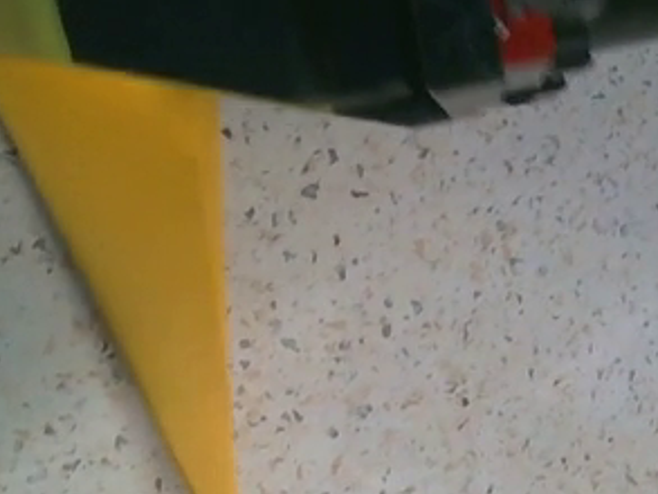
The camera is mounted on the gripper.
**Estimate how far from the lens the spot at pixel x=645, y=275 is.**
24.1 centimeters

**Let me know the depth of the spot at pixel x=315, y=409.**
18.5 centimeters

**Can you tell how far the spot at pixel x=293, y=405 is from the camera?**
18.3 centimeters

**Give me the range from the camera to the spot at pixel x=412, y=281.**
20.1 centimeters

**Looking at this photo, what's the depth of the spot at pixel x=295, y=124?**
19.1 centimeters

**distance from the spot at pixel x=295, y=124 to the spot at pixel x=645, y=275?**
11.4 centimeters

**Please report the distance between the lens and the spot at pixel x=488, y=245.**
21.3 centimeters

